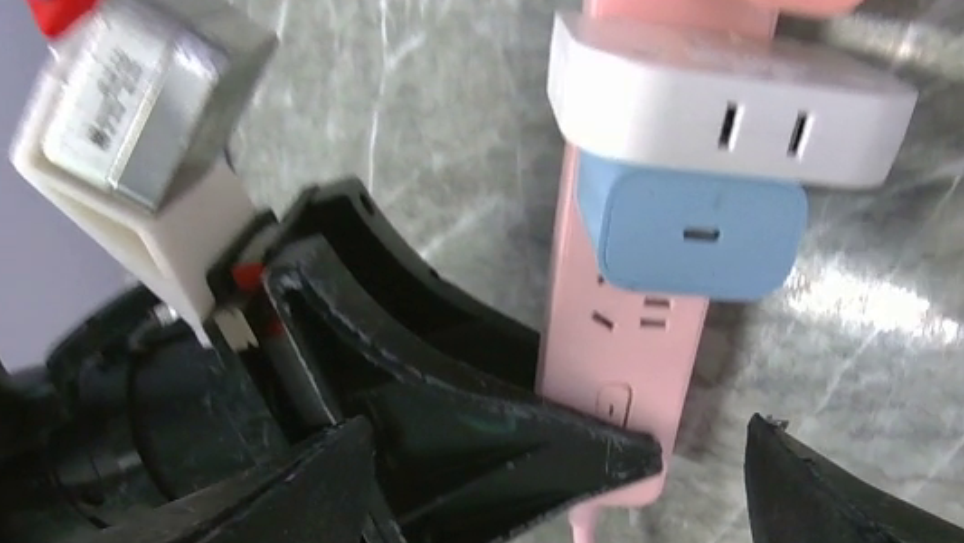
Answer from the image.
Question: After flipping this image so top swaps with bottom, is the white adapter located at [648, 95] on the right or left?
Answer: right

Question: To move the white adapter away from the middle of the image, do I slide it right or left?
Answer: right

Question: After rotating the image 180 degrees, would the white adapter be shown higher than the blue plug?
Answer: no

